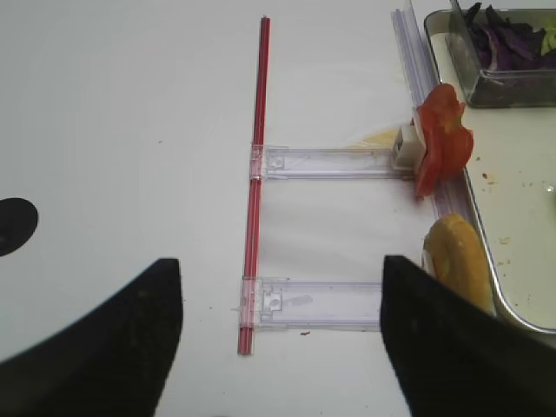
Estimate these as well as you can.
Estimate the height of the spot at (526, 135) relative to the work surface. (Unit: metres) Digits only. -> 0.000
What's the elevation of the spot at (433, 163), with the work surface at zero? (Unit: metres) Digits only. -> 0.051
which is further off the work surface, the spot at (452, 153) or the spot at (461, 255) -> spot at (461, 255)
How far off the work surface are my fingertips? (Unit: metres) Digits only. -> 0.211
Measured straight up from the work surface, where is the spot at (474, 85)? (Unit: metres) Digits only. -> 0.025
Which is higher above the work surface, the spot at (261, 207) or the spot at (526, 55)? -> spot at (526, 55)
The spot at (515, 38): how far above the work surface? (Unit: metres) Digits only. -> 0.026
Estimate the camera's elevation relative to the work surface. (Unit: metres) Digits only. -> 0.327
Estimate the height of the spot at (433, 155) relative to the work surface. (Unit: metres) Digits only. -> 0.054
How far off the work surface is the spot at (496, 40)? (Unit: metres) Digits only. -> 0.027
